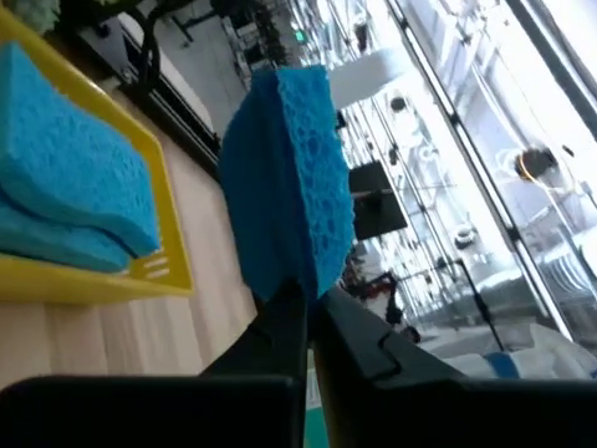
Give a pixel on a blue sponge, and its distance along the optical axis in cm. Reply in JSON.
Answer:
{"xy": [290, 176], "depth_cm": 9.6}

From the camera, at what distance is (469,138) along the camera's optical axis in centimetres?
401.2

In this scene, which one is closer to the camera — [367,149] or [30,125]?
[30,125]

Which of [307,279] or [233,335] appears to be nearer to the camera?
[307,279]

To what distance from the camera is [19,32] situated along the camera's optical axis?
158 millimetres

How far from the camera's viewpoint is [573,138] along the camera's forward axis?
3189 millimetres

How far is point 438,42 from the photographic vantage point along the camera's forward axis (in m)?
4.204

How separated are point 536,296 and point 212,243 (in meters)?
4.068

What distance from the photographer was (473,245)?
13.385 ft

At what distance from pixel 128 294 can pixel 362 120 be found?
4398 millimetres

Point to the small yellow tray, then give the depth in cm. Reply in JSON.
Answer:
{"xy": [61, 280], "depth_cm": 13.9}

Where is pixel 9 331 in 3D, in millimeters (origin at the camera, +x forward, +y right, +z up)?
(169, -127, -47)

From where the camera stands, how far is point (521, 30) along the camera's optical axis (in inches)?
132.70

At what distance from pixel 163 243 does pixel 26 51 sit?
12.1cm

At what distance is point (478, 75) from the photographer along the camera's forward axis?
388.4 centimetres

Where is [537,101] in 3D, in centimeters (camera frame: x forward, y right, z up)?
(345.0, 195.5, 100.4)

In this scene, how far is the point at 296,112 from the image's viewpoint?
0.323 ft

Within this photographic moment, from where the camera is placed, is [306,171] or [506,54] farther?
[506,54]

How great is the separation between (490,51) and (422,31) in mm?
812
